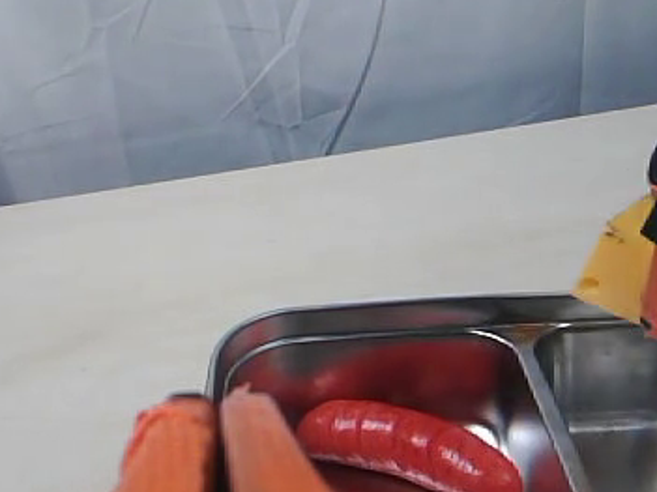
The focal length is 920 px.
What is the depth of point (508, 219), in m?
0.595
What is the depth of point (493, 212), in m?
0.607
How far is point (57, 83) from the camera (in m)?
0.759
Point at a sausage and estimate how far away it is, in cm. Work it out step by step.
Position in the image: (373, 436)
Edge pixels: (306, 415), (521, 483)
Size in pixels = √((521 - 306)² + (483 - 415)²) = 225 px
Physical size ≈ 9.3 cm
Distance = focal length × physical size / size in pixels = 920 × 9.3 / 225 = 38.0 cm
